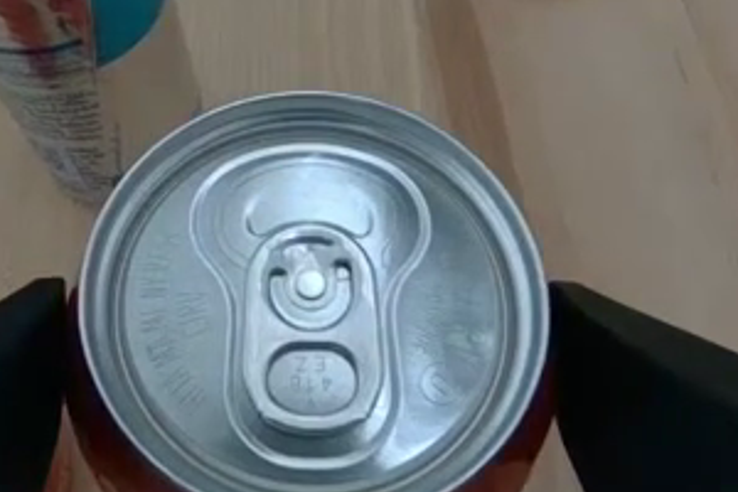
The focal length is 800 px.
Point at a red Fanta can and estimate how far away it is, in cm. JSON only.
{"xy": [308, 350], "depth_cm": 9.0}
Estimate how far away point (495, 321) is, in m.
0.09
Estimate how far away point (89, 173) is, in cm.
22.2
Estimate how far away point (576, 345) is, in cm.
9.5
